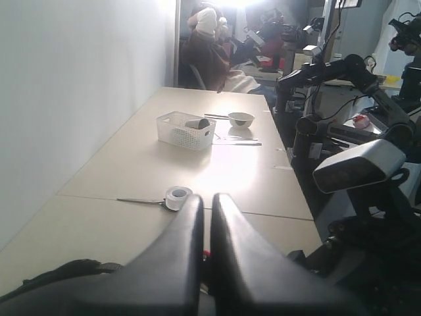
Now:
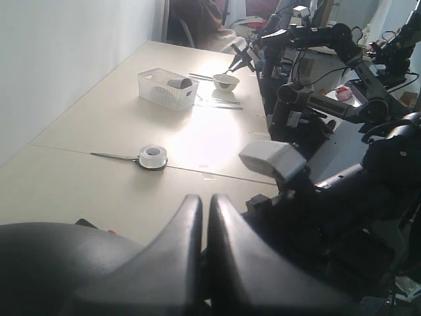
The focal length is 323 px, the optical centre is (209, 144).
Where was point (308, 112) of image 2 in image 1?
[329, 143]
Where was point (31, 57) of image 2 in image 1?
[59, 110]
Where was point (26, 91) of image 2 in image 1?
[54, 142]
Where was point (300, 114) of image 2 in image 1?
[321, 145]
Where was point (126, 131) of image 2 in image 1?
[149, 175]
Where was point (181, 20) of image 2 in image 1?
[191, 65]
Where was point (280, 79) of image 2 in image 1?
[294, 112]
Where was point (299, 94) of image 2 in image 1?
[319, 125]
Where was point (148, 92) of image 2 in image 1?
[167, 135]
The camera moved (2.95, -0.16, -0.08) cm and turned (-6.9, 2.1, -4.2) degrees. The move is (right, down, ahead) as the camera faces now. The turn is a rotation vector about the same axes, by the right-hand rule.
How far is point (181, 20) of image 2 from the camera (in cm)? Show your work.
Same point in image 1: (191, 65)
Lens distortion: small
Corrected for the turn = (191, 65) rotated by (6.9, -2.1, 4.2) degrees = (186, 20)
Parallax in x = 186 − 181 = 5 px, too small to triangulate
Depth ≈ 200.1 cm
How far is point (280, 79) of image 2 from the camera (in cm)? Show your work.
Same point in image 1: (294, 112)
Lens distortion: small
Corrected for the turn = (294, 112) rotated by (6.9, -2.1, 4.2) degrees = (286, 79)
Parallax in x = 286 − 280 = 6 px, too small to triangulate
Depth ≈ 140.3 cm
